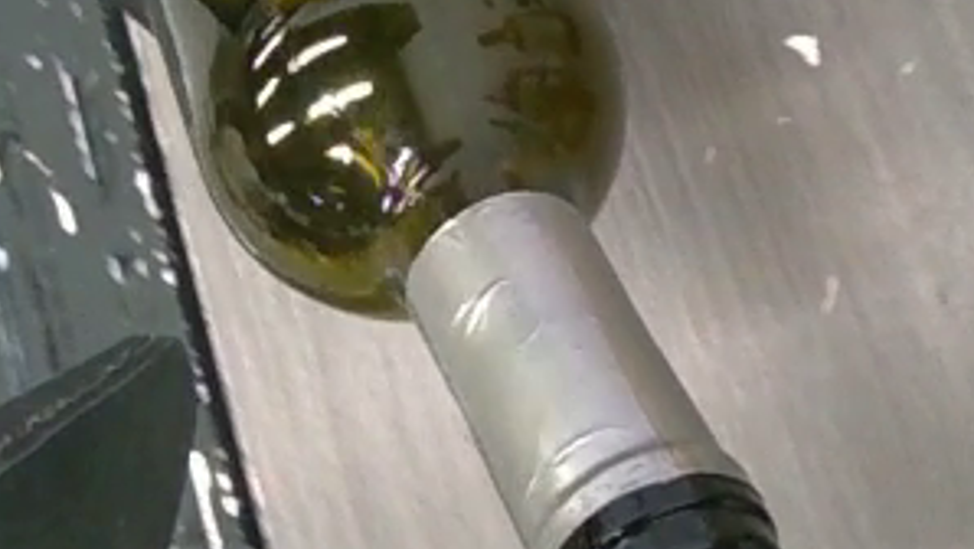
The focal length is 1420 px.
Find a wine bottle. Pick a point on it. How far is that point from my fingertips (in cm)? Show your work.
Where the fingertips would meet: at (588, 375), depth ≈ 14.9 cm
Wine bottle: at (397, 89), depth ≈ 20.9 cm
Ahead = object depth − fingertip depth = 20.9 − 14.9 = 6.0 cm
Right of the fingertips ≈ -2.9 cm
Down from the fingertips ≈ -3.5 cm
Straight-line distance = √(ahead² + right² + down²) = √(6.0² + (-2.9)² + (-3.5)²) = 7.5 cm
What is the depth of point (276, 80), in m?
0.215
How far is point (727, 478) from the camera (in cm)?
16.2
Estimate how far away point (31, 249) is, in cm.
43.6
